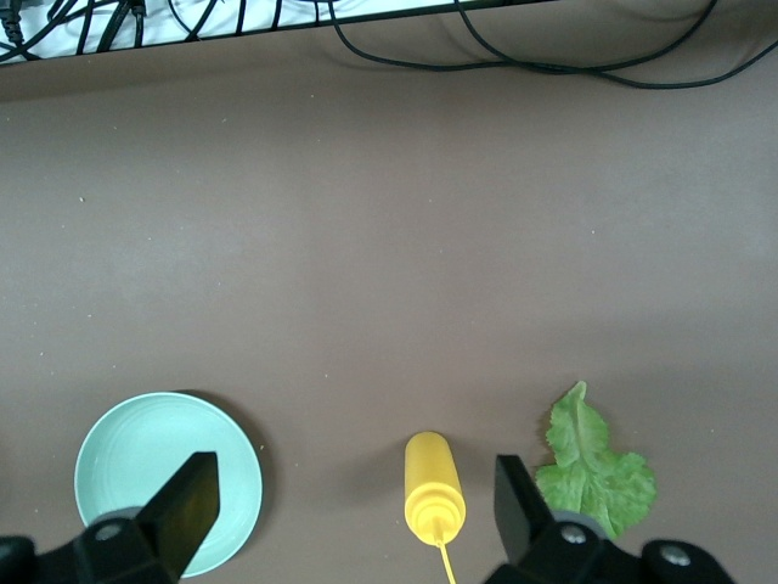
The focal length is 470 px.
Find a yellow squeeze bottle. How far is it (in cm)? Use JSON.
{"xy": [434, 483], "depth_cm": 36.9}
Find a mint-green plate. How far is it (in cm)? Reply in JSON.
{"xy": [158, 469], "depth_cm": 50.8}
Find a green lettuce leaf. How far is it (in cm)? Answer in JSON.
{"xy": [597, 469], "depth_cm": 48.3}
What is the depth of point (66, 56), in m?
0.499
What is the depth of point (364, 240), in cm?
49.6
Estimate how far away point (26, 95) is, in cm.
50.2
